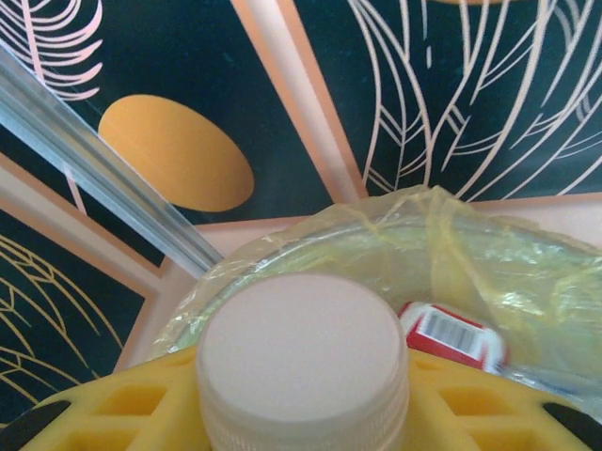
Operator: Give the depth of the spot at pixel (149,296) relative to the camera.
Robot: It's roughly 19.2 inches from the lens.
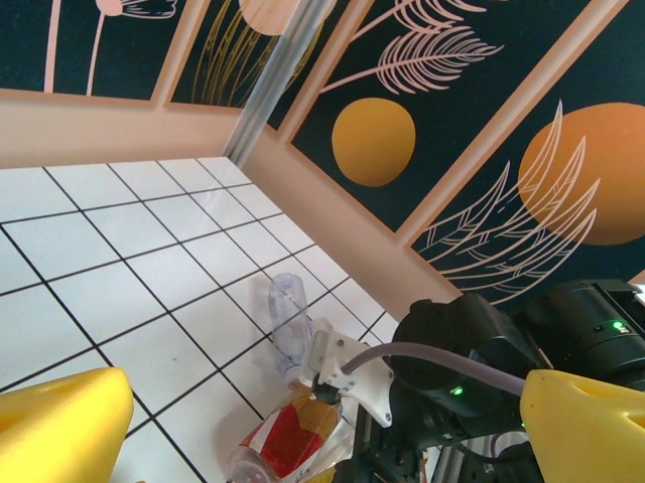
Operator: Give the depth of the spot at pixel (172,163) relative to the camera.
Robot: It's roughly 30.3 inches from the lens.
